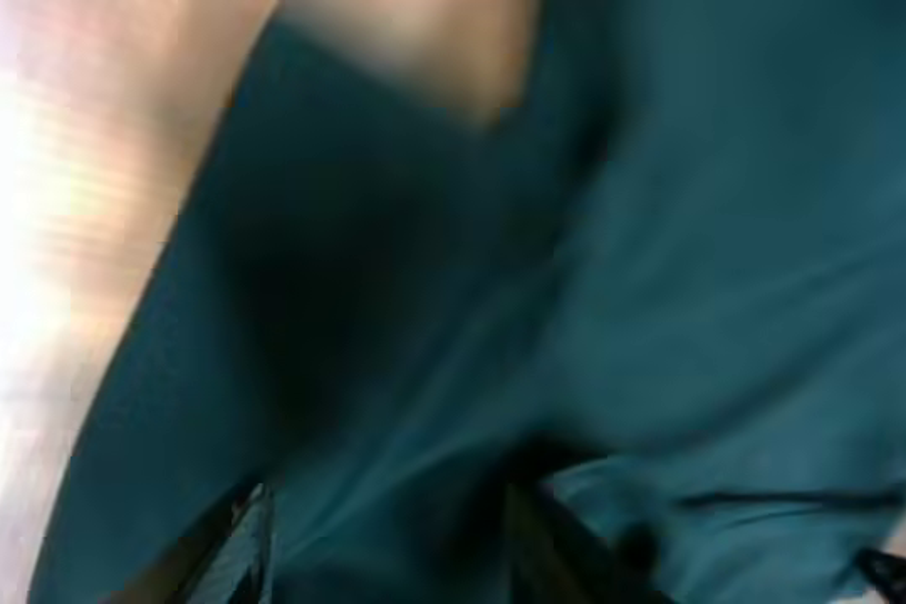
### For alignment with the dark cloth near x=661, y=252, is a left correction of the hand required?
no

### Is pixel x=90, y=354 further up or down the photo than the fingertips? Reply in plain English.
In the photo, pixel x=90, y=354 appears further up.

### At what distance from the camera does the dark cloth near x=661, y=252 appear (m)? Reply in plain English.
The dark cloth near x=661, y=252 is at a depth of 0.157m.

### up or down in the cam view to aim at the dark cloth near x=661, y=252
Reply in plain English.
To line up on the dark cloth near x=661, y=252, the camera view shows the gripper should go up.

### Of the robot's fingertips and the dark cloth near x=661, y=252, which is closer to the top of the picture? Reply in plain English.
The dark cloth near x=661, y=252 is closer to the top edge than the robot's fingertips.

